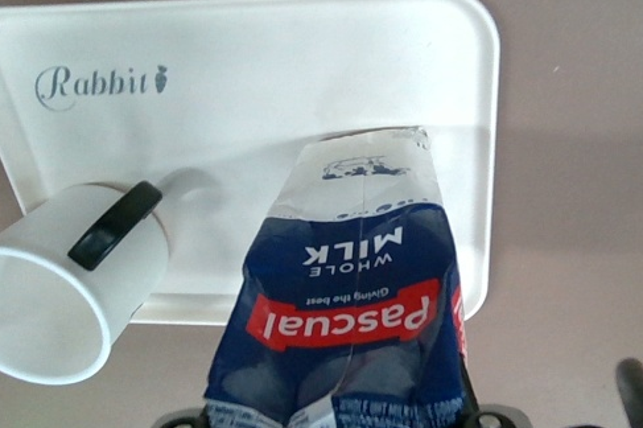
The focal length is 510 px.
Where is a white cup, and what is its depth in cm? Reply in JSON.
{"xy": [49, 293], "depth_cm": 31.6}
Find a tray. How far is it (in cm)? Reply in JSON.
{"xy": [196, 95], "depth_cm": 30.0}
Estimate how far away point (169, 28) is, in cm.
28.5
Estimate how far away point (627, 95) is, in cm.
28.4
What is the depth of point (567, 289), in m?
0.344
